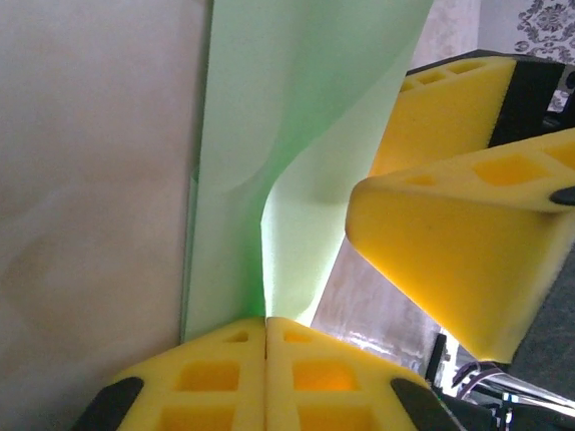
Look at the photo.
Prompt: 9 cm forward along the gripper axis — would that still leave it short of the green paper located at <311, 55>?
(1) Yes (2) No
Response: 2

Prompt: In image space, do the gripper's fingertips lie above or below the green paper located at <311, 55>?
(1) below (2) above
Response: 1

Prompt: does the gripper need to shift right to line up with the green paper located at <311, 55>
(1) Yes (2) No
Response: 1

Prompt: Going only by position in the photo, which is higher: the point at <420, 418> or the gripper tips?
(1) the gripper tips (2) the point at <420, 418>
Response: 1

